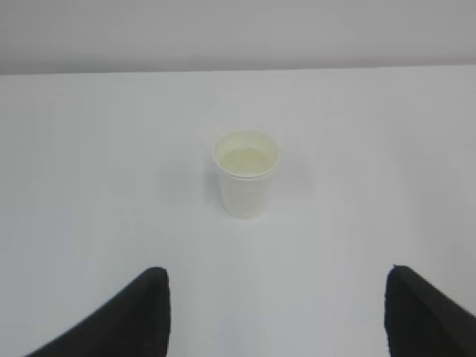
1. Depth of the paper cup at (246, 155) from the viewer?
About 0.454 m
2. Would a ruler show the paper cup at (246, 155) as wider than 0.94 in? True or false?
True
